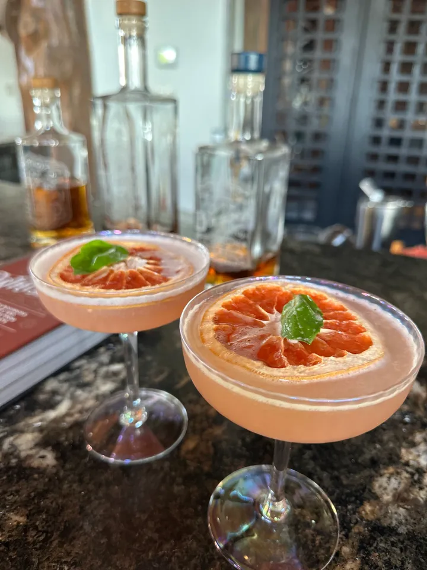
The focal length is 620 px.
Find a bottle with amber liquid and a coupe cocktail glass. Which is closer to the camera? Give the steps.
Bottle with amber liquid: pixel (53, 171), depth ≈ 58.8 cm
Coupe cocktail glass: pixel (129, 313), depth ≈ 36.4 cm
Comparison: 36.4 < 58.8
Answer: coupe cocktail glass
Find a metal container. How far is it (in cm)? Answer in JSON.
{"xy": [379, 221], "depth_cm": 80.8}
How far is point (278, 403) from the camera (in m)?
0.296
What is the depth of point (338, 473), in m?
0.369
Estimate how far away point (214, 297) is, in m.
0.367
